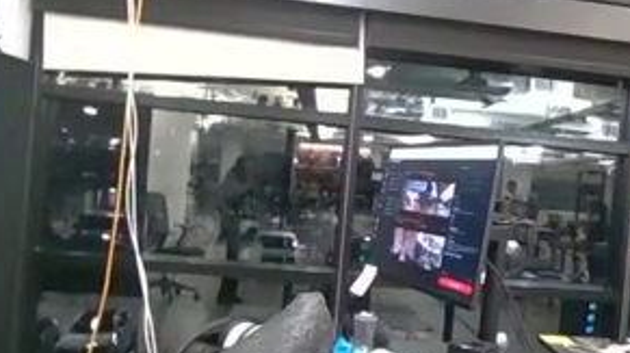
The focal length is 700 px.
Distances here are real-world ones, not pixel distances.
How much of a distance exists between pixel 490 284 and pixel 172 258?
91.06 inches

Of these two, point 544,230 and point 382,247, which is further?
point 544,230

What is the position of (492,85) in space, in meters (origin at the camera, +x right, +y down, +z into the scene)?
(0.902, -0.462, 3.481)

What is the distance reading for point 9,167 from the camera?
9.243ft

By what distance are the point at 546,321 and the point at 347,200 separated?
1167 millimetres

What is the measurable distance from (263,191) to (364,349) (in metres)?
2.132

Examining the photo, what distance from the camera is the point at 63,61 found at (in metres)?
3.507

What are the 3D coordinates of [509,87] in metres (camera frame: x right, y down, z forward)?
(0.990, -0.452, 3.473)

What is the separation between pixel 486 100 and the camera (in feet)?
11.421

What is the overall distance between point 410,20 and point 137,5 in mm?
1270

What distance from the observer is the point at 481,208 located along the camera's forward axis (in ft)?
4.129

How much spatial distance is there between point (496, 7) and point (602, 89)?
0.707 metres

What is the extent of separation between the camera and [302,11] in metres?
3.491

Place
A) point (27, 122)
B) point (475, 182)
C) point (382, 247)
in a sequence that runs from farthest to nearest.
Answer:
1. point (27, 122)
2. point (382, 247)
3. point (475, 182)

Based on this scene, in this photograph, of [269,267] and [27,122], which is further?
[269,267]

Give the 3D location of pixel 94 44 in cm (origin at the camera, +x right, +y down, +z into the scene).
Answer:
(-100.5, -61.2, 350.3)

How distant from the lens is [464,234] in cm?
129.5

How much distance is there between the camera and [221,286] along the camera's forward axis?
3593mm

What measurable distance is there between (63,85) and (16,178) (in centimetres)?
81.1

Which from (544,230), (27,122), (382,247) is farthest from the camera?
(544,230)

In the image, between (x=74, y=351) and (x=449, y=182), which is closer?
(x=449, y=182)

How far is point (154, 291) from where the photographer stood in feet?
11.849

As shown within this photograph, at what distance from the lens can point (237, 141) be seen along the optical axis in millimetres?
3622
